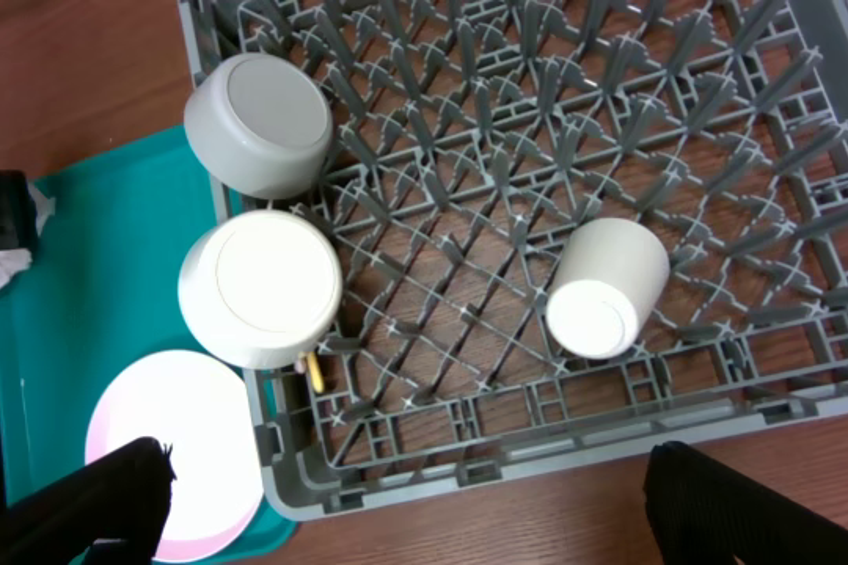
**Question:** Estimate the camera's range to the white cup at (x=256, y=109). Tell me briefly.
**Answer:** In camera coordinates, the white cup at (x=256, y=109) has a depth of 0.376 metres.

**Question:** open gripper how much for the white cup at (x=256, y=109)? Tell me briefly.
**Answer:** A gripper closing on the white cup at (x=256, y=109) needs an opening of about 0.103 metres.

